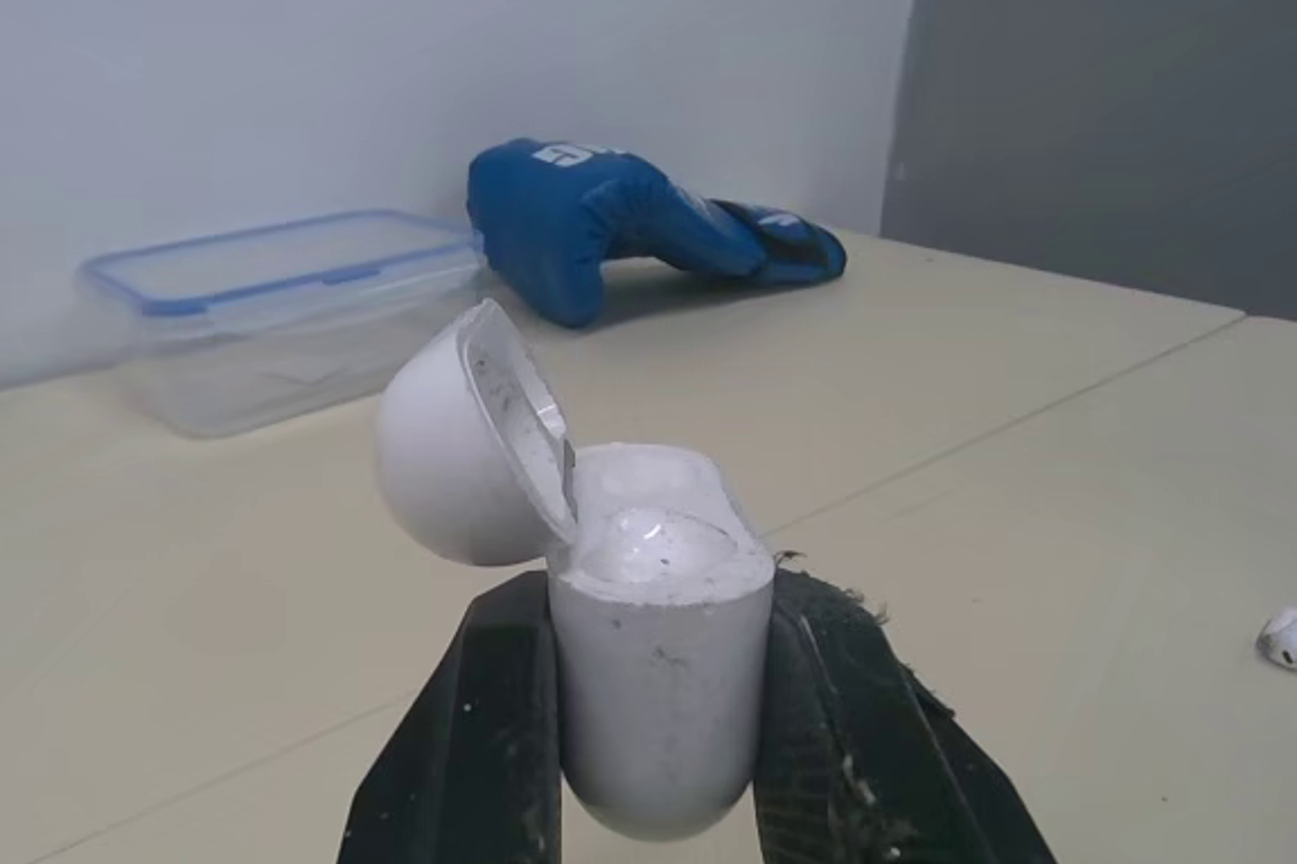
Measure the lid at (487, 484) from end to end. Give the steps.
Physical span ≈ 2.1 cm
Endpoints: (422, 353), (526, 560)
Apparent span = √((526 − 422)² + (560 − 353)²) = 232 px
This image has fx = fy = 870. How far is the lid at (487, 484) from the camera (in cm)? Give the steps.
Distance = focal length × physical span ÷ apparent span = 870 × 2.1 ÷ 232 = 7.9 cm
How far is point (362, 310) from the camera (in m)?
0.500
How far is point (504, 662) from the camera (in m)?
0.073
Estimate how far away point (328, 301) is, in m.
0.485
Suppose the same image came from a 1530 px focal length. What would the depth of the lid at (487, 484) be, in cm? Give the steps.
Distance = focal length × physical span ÷ apparent span = 1530 × 2.1 ÷ 232 = 13.8 cm
